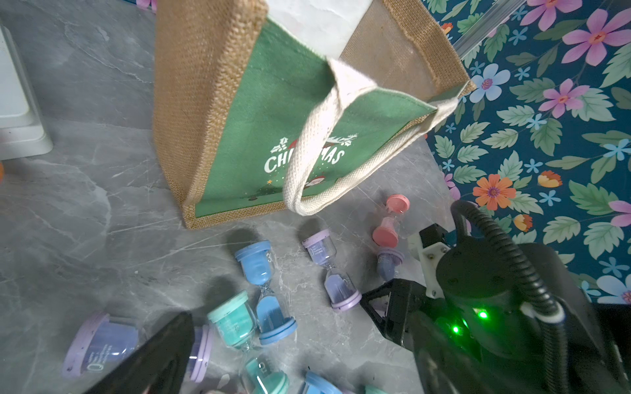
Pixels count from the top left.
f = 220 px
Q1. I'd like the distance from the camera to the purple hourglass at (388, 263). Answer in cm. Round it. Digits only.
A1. 38

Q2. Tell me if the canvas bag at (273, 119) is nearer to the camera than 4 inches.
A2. no

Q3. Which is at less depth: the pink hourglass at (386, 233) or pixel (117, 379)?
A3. pixel (117, 379)

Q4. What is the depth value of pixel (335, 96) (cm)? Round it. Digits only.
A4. 11

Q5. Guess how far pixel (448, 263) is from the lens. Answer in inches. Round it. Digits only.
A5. 7

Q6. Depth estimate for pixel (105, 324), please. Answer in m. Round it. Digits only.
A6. 0.18

